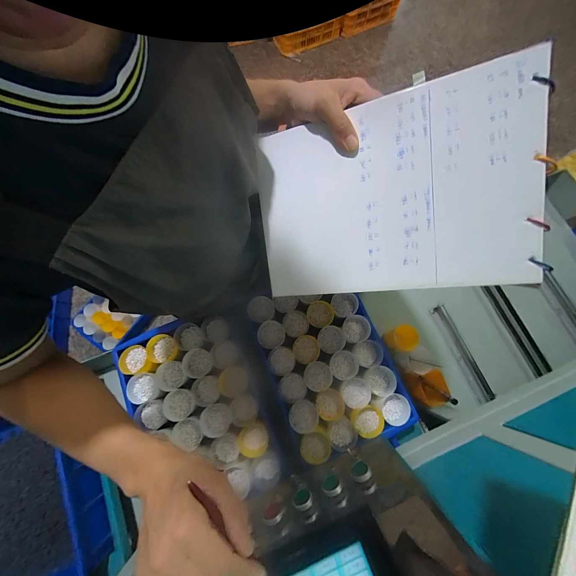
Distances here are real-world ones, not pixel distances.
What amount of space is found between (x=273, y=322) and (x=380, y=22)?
6.937 ft

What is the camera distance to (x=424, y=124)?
250 mm

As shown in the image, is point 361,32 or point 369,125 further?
point 361,32

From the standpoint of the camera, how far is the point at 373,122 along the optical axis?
0.874 feet

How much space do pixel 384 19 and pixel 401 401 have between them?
2237 mm

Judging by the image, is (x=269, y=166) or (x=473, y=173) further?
(x=269, y=166)

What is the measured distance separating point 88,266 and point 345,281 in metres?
0.261

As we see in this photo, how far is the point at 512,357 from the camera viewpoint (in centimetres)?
72.1

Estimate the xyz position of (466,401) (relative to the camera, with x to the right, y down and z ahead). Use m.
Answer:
(0.507, 0.324, 0.703)

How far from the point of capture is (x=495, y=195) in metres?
0.238

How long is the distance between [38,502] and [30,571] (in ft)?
0.485

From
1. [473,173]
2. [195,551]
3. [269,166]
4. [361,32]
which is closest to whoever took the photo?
[195,551]

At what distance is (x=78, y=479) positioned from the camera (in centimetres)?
52.8

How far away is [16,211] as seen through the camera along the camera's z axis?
15.1 cm

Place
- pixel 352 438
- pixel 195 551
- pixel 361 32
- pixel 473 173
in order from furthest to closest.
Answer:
pixel 361 32 → pixel 352 438 → pixel 473 173 → pixel 195 551

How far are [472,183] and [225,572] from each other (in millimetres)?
406

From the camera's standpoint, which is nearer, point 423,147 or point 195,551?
point 195,551

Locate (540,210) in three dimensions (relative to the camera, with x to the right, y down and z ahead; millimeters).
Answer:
(232, -71, 227)

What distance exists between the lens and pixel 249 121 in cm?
25.7

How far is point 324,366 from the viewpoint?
57.8 cm

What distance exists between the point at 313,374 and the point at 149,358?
375mm

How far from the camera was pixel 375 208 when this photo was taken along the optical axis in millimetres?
281

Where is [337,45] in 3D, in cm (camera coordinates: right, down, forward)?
(32.5, -158.6, 161.5)
